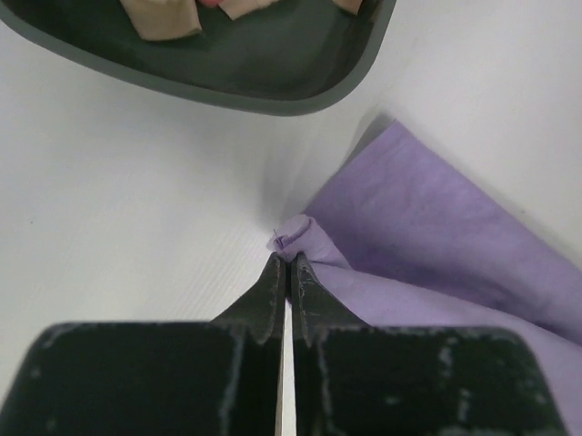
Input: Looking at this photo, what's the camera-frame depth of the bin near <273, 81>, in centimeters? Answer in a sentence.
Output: Measured from the camera, the bin near <273, 81> is 27.6 centimeters away.
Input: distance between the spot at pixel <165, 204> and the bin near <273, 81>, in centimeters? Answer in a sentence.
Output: The straight-line distance between the spot at pixel <165, 204> and the bin near <273, 81> is 12.8 centimeters.
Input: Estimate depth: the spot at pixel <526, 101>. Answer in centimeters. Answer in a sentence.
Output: The distance between the lens and the spot at pixel <526, 101> is 27.7 centimeters.
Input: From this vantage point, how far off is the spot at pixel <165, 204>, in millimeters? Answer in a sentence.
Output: The distance between the lens and the spot at pixel <165, 204> is 281 millimeters.
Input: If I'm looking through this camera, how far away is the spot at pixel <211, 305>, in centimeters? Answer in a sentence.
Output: Relative to the camera, the spot at pixel <211, 305> sits at a depth of 28.6 centimeters.
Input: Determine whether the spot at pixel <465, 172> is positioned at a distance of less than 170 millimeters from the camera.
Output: no
